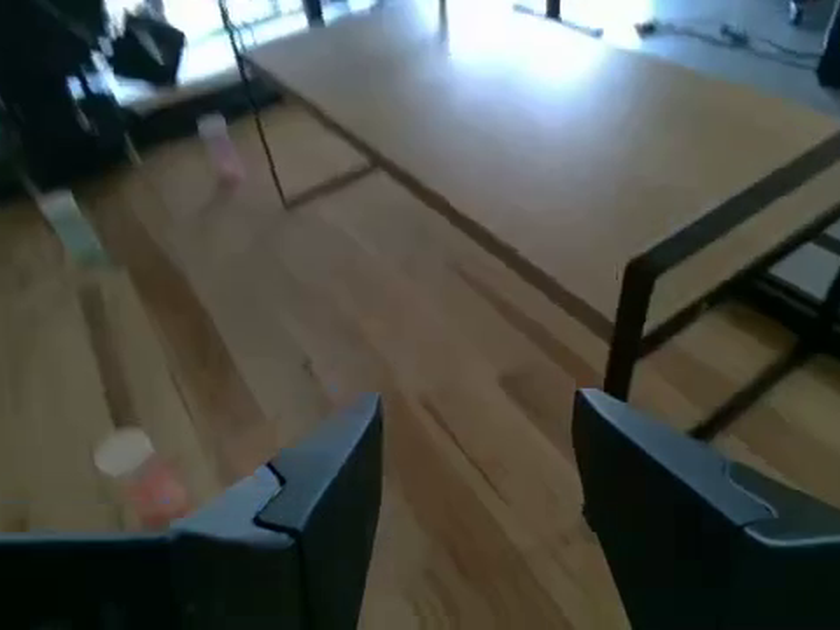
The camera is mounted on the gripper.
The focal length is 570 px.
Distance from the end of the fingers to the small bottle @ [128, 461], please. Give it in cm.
~24.1 cm.

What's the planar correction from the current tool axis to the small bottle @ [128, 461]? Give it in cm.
Left: 16.2 cm, down: 11.0 cm.

